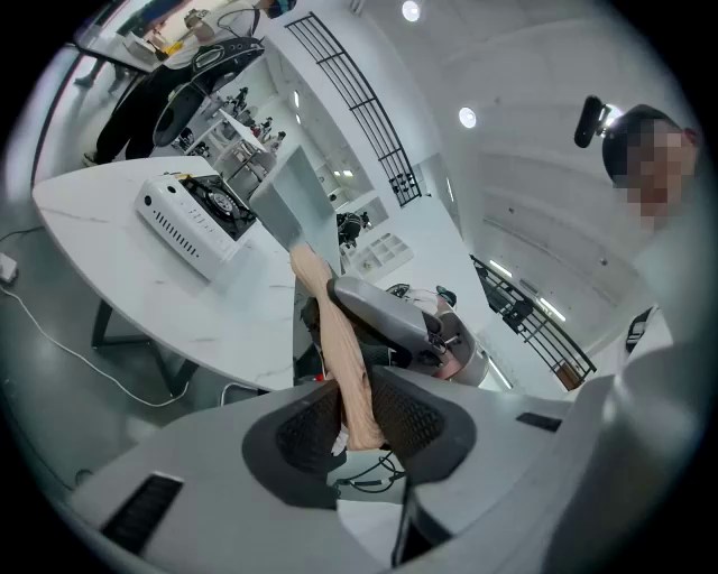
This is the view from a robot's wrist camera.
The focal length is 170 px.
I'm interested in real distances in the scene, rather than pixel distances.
Q: Could you work out the distance between point (297, 318) and point (235, 258)? Round it. Tell me briefly.
A: It's about 0.3 meters.
Q: Let me know the depth of point (453, 244). Round it. Tell me briefly.
A: It's roughly 3.0 meters from the lens.
Q: Is point (342, 149) further away from the camera than point (235, 258)? Reply YES or NO.
A: YES.
